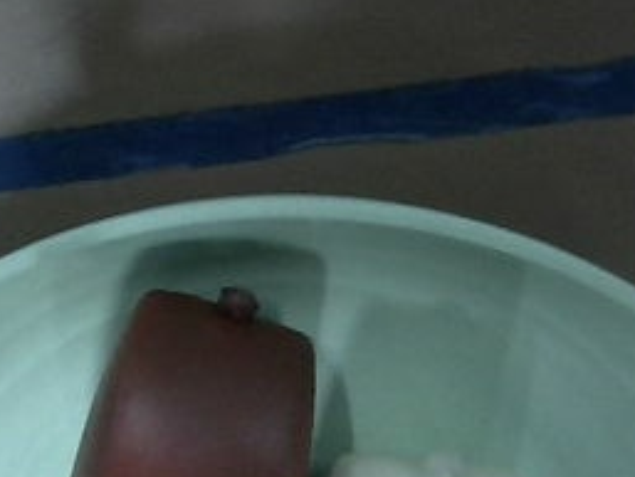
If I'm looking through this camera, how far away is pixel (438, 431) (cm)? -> 21.8
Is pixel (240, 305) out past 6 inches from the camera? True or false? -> true
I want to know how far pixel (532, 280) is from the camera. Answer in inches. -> 7.5
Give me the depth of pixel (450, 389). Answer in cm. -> 21.3
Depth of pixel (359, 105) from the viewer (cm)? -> 19.3
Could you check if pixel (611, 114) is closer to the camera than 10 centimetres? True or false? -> false
